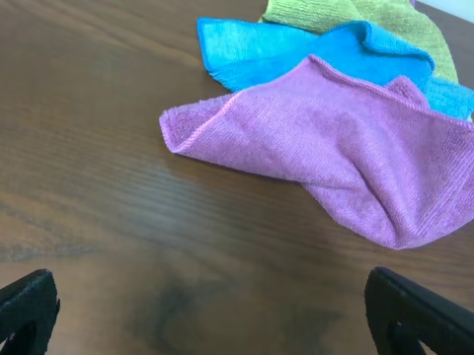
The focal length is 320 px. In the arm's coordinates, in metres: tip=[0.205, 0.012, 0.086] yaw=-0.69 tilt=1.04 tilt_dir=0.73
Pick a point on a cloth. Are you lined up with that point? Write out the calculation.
Cloth: at (357, 168)
Where the gripper would land if lowered straight down: (162, 336)
Error right in the picture ~ 0.131 m
Error up in the picture ~ 0.113 m
Picture right, in the arm's axes = (cos(yaw), sin(yaw)) = (cos(-0.69), sin(-0.69)) = (0.771, -0.637)
Picture up, in the arm's axes = (-sin(yaw), cos(yaw)) = (0.637, 0.771)
Move = error right * picture right + error up * picture up = 0.131 * (0.771, -0.637) + 0.113 * (0.637, 0.771) = (0.173, 0.004) m
Target = tip + move = (0.205, 0.012) + (0.173, 0.004) = (0.378, 0.016) m
Length of the move = sqrt(0.173**2 + 0.004**2) = 0.173 m
Lined up (within 0.02 m)? 0.173 >= 0.02, so no
